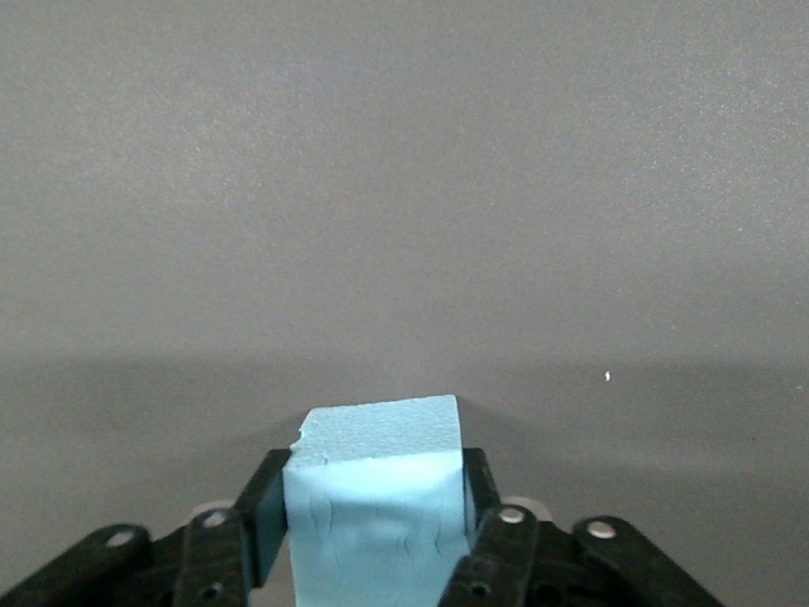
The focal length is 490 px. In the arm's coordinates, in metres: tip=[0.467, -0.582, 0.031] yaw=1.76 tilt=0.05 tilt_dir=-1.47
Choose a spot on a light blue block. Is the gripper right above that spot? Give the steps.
Light blue block: at (377, 507)
Where the gripper would land: (377, 494)
Error right in the picture ≈ 0.002 m
Error up in the picture ≈ 0.006 m (measured in the arm's xy plane; from this camera angle, the point appears below the landing spot)
Picture right, in the arm's axes = (cos(yaw), sin(yaw)) = (cos(1.76), sin(1.76)) = (-0.188, 0.982)
Picture up, in the arm's axes = (-sin(yaw), cos(yaw)) = (-0.982, -0.188)
Move = error right * picture right + error up * picture up = 0.002 * (-0.188, 0.982) + 0.006 * (-0.982, -0.188) = (-0.006, 0.001) m
New position = tip + move = (0.467, -0.582) + (-0.006, 0.001) = (0.461, -0.581) m
Length of the move = sqrt((-0.006)^2 + 0.001^2) = 0.006 m
Lined up (within 0.02 m)? 0.006 < 0.02, so yes
